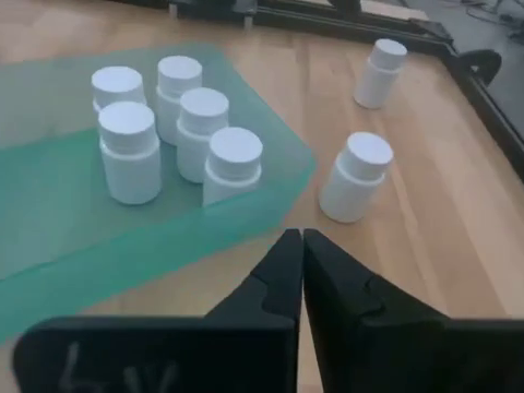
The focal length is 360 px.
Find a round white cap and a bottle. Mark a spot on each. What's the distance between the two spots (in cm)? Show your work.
Round white cap: at (126, 118), depth ≈ 23.8 cm
Bottle: at (358, 173), depth ≈ 26.6 cm
Difference across the image ≈ 16.6 cm
Depth difference = 26.6 - 23.8 = 2.8 cm
Distance = √(difference across the image² + depth difference²) = √(16.6² + 2.8²) = 16.8 cm
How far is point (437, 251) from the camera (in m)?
0.304
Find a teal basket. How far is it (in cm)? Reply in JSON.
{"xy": [35, 247], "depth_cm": 24.1}
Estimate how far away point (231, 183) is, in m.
0.242
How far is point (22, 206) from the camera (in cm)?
26.0
